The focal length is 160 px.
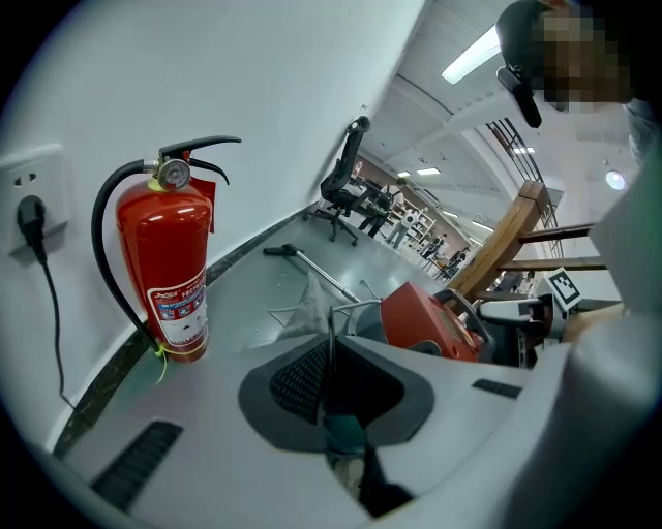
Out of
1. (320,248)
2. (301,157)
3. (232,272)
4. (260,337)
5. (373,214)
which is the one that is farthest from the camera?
(373,214)

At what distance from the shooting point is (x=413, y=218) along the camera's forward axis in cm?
409.7

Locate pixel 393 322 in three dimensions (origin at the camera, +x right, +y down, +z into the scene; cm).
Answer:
(8.7, 8.5, 19.4)

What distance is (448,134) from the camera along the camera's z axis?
2.077 meters

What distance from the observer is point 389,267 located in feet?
6.056

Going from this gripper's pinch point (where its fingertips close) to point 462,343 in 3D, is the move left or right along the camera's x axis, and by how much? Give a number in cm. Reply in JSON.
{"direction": "right", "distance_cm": 18.2}

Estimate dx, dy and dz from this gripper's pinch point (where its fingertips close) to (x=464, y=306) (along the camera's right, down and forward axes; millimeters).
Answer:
(203, 19, 83)

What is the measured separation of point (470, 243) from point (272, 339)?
6.968 m

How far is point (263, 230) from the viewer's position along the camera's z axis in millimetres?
775

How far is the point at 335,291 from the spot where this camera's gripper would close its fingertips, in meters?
0.749

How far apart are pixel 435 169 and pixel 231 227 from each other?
15.291ft

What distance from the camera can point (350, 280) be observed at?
1.074 m

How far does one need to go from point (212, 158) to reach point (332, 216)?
145.5 centimetres

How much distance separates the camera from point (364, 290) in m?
1.063

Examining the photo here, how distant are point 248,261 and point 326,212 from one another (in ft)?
4.145

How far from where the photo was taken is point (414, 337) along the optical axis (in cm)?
15.7

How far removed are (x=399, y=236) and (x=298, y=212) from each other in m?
3.950

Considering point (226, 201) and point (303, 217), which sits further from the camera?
point (303, 217)

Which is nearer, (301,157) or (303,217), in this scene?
(301,157)

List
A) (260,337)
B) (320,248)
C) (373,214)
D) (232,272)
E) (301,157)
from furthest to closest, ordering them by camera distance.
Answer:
(373,214) > (320,248) > (301,157) > (232,272) > (260,337)

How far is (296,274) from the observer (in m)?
0.800

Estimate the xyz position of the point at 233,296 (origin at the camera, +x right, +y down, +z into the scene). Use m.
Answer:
(-0.352, 0.131, 0.511)

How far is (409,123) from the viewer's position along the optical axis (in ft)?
8.305

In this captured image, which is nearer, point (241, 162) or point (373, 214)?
point (241, 162)

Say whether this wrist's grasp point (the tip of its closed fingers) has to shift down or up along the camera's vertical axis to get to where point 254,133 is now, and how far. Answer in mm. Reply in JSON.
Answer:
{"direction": "up", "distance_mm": 388}

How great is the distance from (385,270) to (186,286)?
1.697 m

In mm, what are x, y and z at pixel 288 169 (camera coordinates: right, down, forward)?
(-196, -430, 666)
